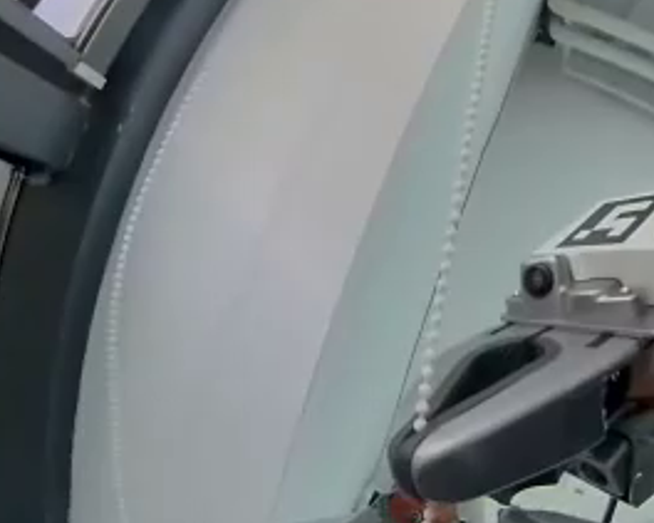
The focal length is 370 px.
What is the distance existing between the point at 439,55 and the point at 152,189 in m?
0.27

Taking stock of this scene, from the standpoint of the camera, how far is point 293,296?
0.29 metres

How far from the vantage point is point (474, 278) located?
64.29 inches

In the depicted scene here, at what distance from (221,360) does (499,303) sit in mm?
1545

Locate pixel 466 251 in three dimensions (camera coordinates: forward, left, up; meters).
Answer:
(1.667, -0.639, 0.060)

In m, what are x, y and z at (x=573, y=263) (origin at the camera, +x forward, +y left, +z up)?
(0.157, -0.119, 0.003)

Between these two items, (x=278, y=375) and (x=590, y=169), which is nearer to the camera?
(x=278, y=375)

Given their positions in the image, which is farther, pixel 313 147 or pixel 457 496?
pixel 313 147

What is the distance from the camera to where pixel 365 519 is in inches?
3.75

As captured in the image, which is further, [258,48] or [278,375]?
[258,48]

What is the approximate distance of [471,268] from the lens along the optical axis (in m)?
1.65

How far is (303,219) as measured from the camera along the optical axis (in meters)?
0.29

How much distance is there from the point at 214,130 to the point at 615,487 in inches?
15.25

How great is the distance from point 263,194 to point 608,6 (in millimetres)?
2169

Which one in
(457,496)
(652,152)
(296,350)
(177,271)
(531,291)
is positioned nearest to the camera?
(457,496)

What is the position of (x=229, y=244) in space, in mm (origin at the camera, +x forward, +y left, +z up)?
(312, 78, 14)

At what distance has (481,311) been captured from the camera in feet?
5.23

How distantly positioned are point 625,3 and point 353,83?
212.7 centimetres

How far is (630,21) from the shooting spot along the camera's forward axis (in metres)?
1.43

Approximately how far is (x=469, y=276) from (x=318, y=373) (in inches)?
59.70

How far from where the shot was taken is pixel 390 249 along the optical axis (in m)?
0.36

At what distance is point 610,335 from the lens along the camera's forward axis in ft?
0.39

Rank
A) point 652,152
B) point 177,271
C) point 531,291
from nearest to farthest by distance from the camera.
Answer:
point 531,291 < point 177,271 < point 652,152
